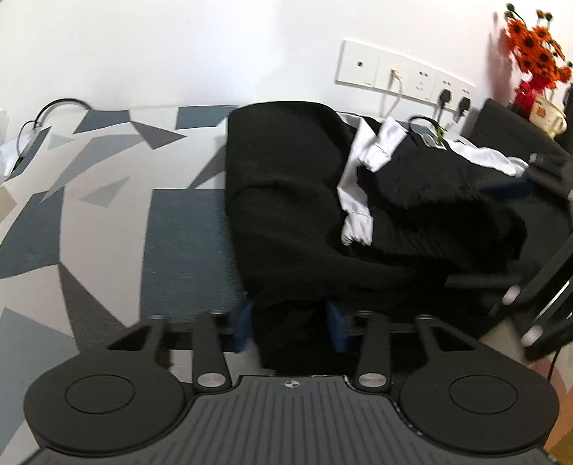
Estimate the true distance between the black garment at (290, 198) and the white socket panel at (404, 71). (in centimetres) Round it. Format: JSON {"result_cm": 50}
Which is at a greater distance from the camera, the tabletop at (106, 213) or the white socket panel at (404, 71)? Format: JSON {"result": "white socket panel"}
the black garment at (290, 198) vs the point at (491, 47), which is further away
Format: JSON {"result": "point at (491, 47)"}
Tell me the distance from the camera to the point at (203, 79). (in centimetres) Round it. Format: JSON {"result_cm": 43}
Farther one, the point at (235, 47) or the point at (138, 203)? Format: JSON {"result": "point at (235, 47)"}
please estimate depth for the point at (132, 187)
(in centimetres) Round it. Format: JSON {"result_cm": 25}
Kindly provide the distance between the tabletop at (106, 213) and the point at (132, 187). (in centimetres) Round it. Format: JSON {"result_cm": 4}
